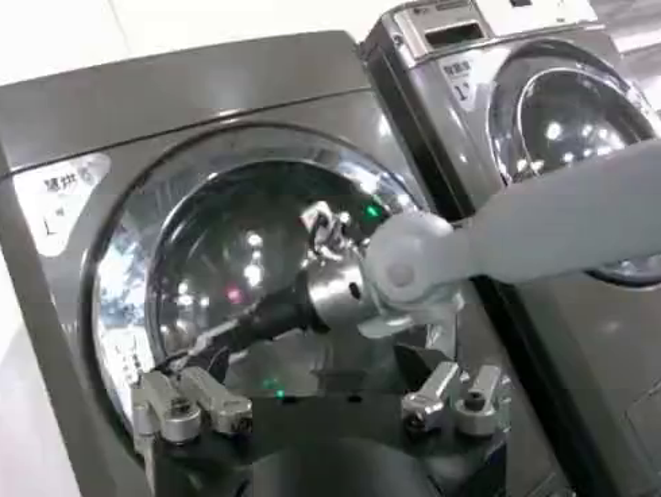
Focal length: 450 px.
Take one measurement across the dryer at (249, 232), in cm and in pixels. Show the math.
Physical size: about 68.4 cm
Opposite edges: (21, 306), (417, 178)
Size in pixels = sqrt((417 - 21)^2 + (306 - 178)^2) = 416 px
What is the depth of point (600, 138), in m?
1.13
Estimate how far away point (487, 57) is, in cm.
103.3
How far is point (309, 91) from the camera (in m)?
0.83
